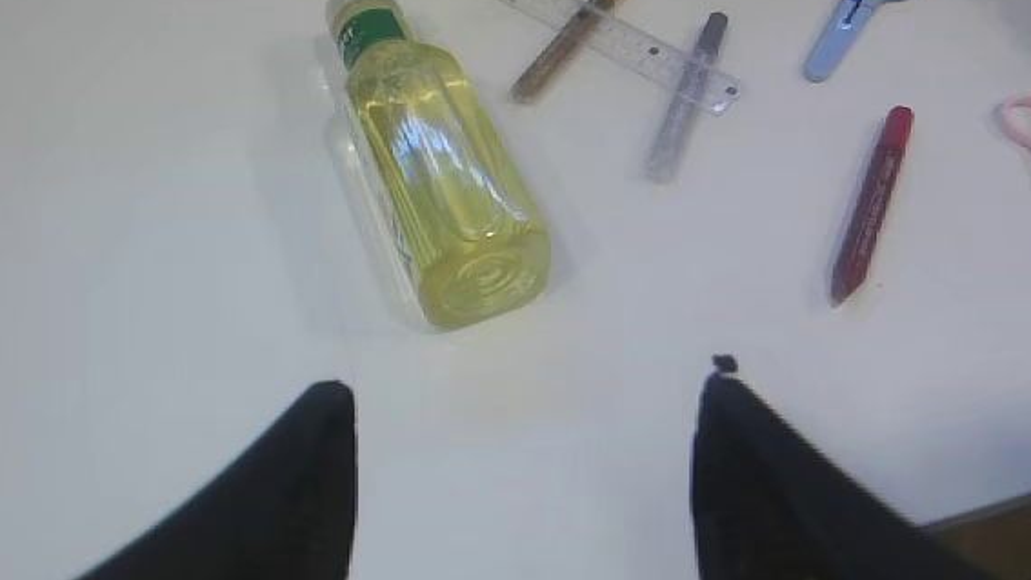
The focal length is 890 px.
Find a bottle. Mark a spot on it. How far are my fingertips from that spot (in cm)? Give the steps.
Where the fingertips would meet: at (525, 440), depth ≈ 12.0 cm
Bottle: at (468, 230), depth ≈ 36.9 cm
Ahead = object depth - fingertip depth = 36.9 - 12.0 = 24.9 cm
Right of the fingertips ≈ -1.9 cm
Down from the fingertips ≈ -2.1 cm
Distance = sqrt(ahead^2 + right^2 + down^2) = sqrt(24.9^2 + (-1.9)^2 + (-2.1)^2) = 25.1 cm
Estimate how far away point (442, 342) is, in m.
0.400
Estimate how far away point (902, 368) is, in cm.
38.9
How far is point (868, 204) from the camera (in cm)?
43.2
